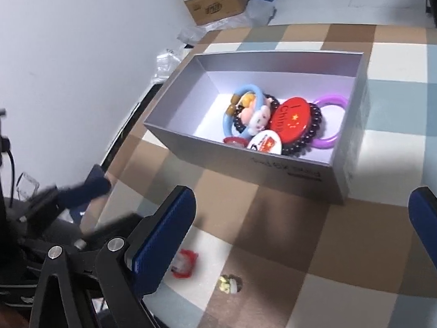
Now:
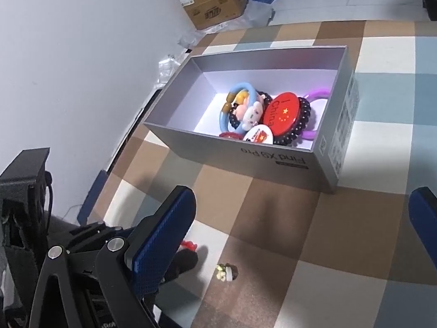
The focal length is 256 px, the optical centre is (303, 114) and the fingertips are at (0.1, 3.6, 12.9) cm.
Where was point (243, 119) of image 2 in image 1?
[249, 123]
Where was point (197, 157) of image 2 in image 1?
[199, 161]
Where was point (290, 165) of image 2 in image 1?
[302, 176]
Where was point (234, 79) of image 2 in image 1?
[240, 80]
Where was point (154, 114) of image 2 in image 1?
[154, 115]
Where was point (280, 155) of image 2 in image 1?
[294, 168]
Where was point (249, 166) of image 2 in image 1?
[255, 173]
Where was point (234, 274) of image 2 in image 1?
[239, 287]
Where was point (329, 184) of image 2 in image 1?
[341, 196]
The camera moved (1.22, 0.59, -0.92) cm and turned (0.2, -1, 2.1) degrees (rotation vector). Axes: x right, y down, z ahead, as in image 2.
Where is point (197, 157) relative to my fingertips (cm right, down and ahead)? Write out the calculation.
Same point in image 1: (199, 161)
Lens distortion: small
Without the rotation = (199, 161) rotated by (-0.2, 1, -2.1) degrees = (206, 165)
Parallax in x = 206 - 197 = 9 px, too small to triangulate
Estimated depth ~ 23.0 cm
Right of the camera ~ -10.2 cm
Down from the camera ~ 4.2 cm
From the fingertips = (right, down, depth) - fingertips = (-10.2, 4.2, 23.0) - (0.1, 3.6, 12.9) = (-10.3, 0.6, 10.1) cm
Is that point where the fingertips would close? no
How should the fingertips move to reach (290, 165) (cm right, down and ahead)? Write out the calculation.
Same point in image 1: (302, 176)
Lens distortion: small
Without the rotation = (302, 176) rotated by (-0.2, 1, -2.1) degrees = (309, 177)
Parallax in x = 309 - 290 = 19 px
Pixels from centre = 309 - 303 = 6 px
Depth = (focal length * move right - pixels from centre * move ahead) / parallax = (256 * 1.22 - 6 * (-0.92)) / 19 = (312.32 - (-5.52)) / 19 = 317.84 / 19 = 16.7 cm
Right of the camera = (x - centre x) * depth / focal length = (290 - 303) * 16.7 / 256 = -0.8 cm
Down from the camera = (y - centre y) * depth / focal length = (165 - 114) * 16.7 / 256 = 3.3 cm
From the fingertips = (right, down, depth) - fingertips = (-0.8, 3.3, 16.7) - (0.1, 3.6, 12.9) = (-0.9, -0.3, 3.8) cm
Is that point where the fingertips would close? no
